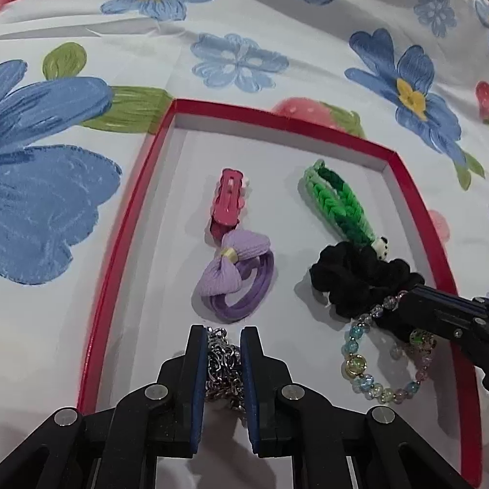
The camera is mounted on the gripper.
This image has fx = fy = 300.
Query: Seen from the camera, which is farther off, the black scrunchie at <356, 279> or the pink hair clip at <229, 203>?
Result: the pink hair clip
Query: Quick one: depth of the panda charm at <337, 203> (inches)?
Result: 7.7 in, roughly.
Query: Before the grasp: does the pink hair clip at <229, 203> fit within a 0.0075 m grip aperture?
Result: Nope
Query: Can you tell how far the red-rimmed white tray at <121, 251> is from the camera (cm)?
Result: 14.1 cm.
